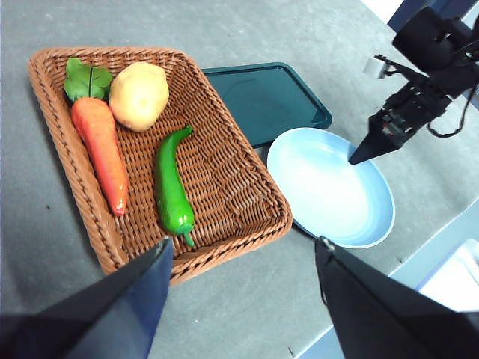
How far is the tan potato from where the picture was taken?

about 367 millimeters

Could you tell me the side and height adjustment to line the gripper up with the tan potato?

113 millimeters to the left / 29 millimeters up

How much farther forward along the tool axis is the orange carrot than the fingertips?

about 209 millimeters

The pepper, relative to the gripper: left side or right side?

left

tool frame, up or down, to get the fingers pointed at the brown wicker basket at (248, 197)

down

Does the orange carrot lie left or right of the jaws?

left

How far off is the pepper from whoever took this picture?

about 342 millimeters

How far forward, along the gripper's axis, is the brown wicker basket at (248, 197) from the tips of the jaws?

about 241 millimeters

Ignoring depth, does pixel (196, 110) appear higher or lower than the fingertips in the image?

higher

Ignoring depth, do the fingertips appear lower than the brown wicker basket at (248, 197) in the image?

yes

